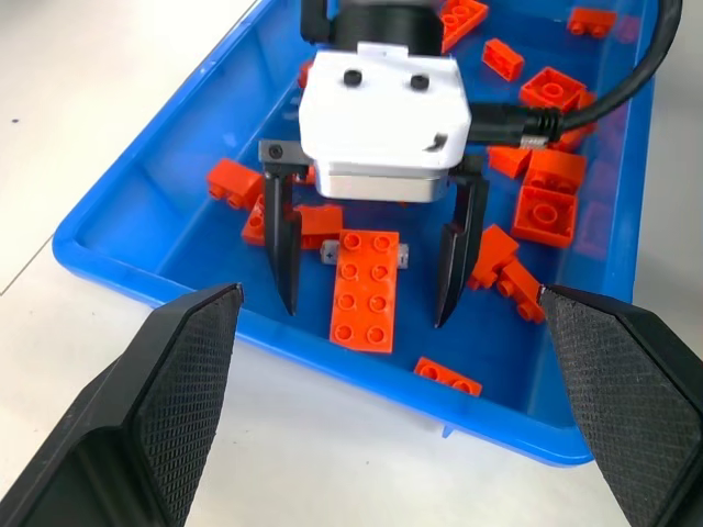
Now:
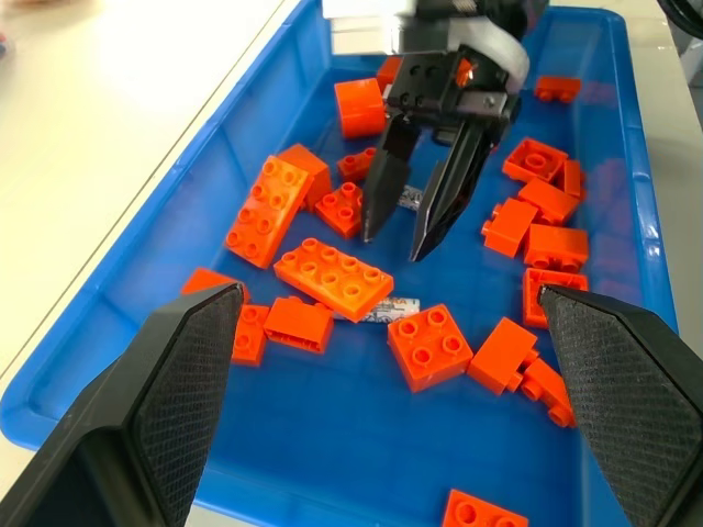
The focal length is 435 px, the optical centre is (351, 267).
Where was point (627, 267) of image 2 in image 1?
[609, 183]
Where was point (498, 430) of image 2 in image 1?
[470, 319]
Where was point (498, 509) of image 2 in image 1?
[456, 375]
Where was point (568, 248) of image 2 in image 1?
[566, 171]
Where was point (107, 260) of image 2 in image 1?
[144, 133]
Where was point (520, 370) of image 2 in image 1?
[497, 270]
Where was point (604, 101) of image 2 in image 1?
[630, 32]
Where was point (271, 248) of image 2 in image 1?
hidden
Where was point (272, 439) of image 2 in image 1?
[274, 305]
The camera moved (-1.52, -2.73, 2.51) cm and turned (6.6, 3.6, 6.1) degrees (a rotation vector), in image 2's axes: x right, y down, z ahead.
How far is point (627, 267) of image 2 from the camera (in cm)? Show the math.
Match in image 1: (609, 183)
Lens distortion: small
Corrected for the turn = (609, 183) rotated by (-6.6, -3.6, -6.1) degrees = (562, 212)
Shift in x = 562 - 627 = -65 px
Pixels from centre = 562 - 351 = 211 px
Depth = (focal length * move right - pixels from centre * move ahead) / shift = (435 * (-1.52) - 211 * 2.51) / (-65) = (-661.2 - 529.61) / (-65) = -1190.81 / (-65) = 18.3 cm
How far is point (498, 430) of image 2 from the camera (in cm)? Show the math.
Match in image 1: (470, 319)
Lens distortion: small
Corrected for the turn = (470, 319) rotated by (-6.6, -3.6, -6.1) degrees = (451, 358)
Shift in y = 358 - 430 = -72 px
Pixels from centre = 358 - 267 = 91 px
Depth = (focal length * move down - pixels from centre * move ahead) / shift = (435 * (-2.73) - 91 * 2.51) / (-72) = (-1187.55 - 228.41) / (-72) = -1415.96 / (-72) = 19.7 cm
